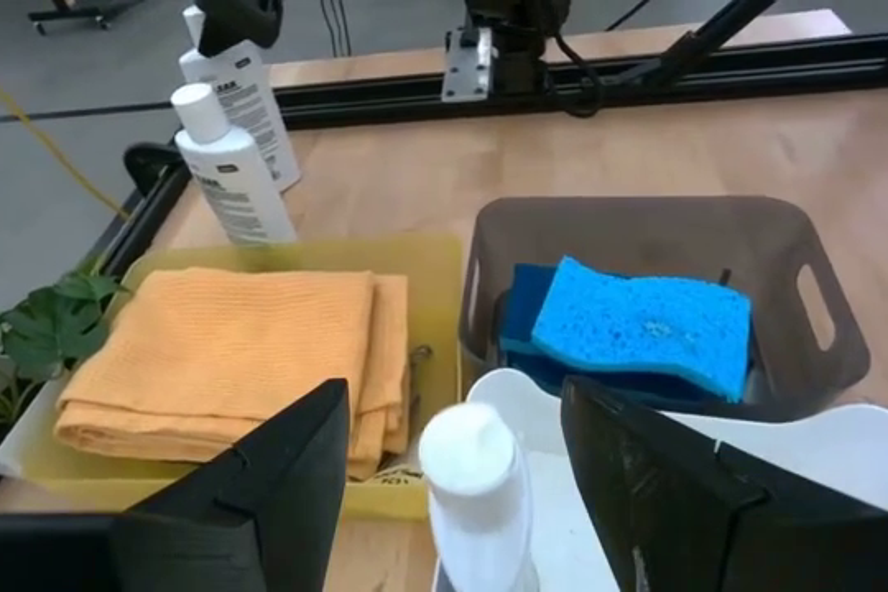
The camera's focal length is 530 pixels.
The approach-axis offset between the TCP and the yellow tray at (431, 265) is 10.8 in.
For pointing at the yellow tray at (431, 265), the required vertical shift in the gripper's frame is down.
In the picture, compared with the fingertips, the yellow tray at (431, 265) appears higher.
